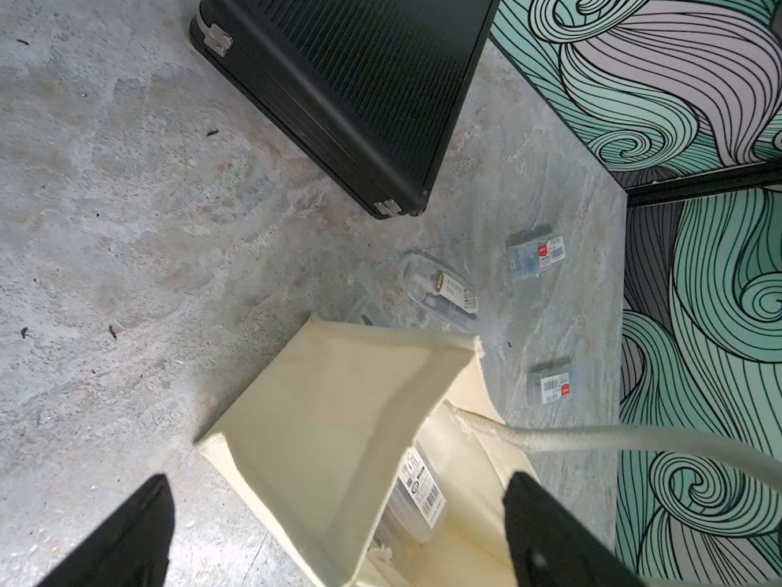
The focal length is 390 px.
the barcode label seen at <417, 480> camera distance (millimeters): 295
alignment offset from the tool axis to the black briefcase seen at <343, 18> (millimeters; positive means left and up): [-4, +111]
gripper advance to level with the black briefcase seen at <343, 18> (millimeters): 267
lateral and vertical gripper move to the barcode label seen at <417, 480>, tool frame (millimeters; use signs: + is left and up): [-60, -181]
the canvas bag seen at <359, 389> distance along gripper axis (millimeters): 103
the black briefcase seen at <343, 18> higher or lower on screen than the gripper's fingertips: higher
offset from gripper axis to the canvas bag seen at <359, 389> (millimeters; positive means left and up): [-12, -69]
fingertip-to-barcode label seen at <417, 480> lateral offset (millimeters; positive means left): -60
